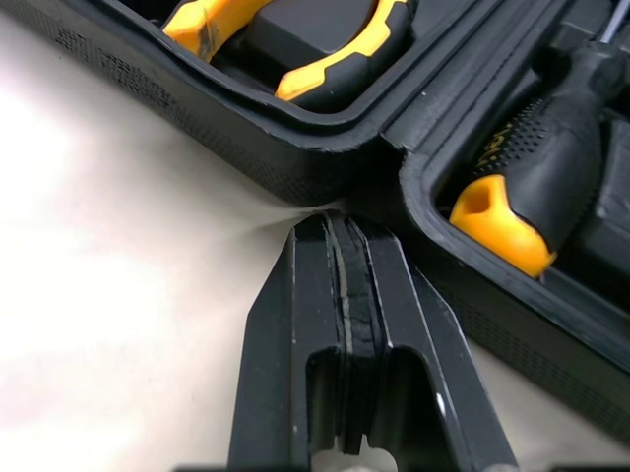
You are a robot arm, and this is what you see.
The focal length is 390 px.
Tell me the distance from the viewpoint to point (165, 341). Answer in m.
roughly 0.092 meters
What distance separates point (264, 34) from the camera, in m?
roughly 0.106 meters
Quick one: depth of point (473, 102), in m?
roughly 0.087 meters
is point (212, 115) closer than 0.05 meters to the camera
no
If you measured straight from point (264, 34) to point (473, 102) with a ruler, what would you get, in m?
roughly 0.059 meters
What's the distance from my viewpoint to point (168, 389), in m?
roughly 0.088 meters
Point (296, 233): more than 0.03 meters from the lens or not?
yes
